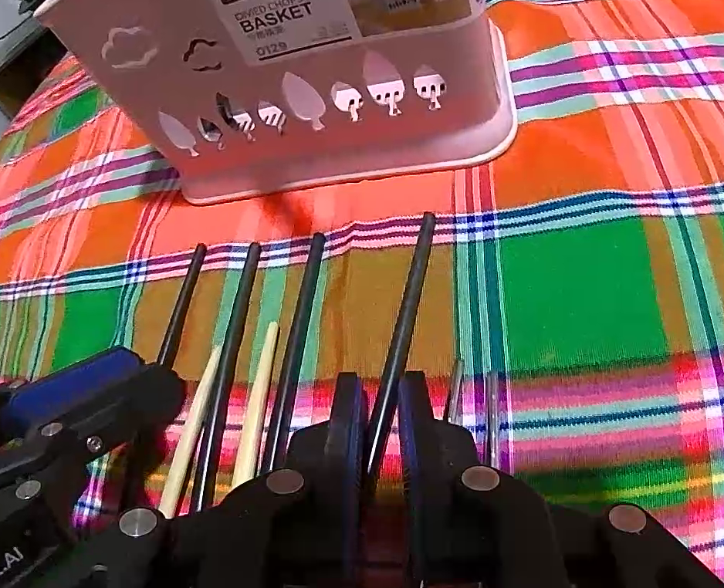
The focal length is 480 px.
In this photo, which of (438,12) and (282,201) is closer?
(438,12)

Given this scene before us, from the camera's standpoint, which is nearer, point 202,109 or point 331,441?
point 331,441

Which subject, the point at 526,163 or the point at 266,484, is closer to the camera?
the point at 266,484

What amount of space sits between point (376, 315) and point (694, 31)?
18.8cm

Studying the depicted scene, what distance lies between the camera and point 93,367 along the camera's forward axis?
14.6 cm

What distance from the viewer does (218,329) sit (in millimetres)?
159

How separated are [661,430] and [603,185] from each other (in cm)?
7.8

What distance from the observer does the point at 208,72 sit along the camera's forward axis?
0.453 ft

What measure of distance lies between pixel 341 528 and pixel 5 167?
1.370 feet

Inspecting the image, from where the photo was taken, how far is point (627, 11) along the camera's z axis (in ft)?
0.548

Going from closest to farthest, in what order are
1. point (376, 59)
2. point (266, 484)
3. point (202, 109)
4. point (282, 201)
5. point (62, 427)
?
point (266, 484)
point (62, 427)
point (376, 59)
point (202, 109)
point (282, 201)

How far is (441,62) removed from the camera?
129 mm

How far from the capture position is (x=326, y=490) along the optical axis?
81mm

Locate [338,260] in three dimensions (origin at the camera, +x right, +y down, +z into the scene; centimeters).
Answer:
(-0.8, -1.1, 15.6)

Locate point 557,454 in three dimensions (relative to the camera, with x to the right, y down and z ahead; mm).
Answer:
(48, 40, 106)

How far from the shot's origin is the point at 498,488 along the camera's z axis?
3.03 inches

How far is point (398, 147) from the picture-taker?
0.161 metres

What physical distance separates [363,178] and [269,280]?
0.050 m

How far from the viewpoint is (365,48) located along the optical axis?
12.6 cm

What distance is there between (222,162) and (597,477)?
16.8cm

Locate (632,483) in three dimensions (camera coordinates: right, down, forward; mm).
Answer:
(65, 47, 96)

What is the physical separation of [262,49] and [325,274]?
2.95 inches

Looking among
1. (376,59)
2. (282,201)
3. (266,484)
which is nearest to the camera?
(266,484)
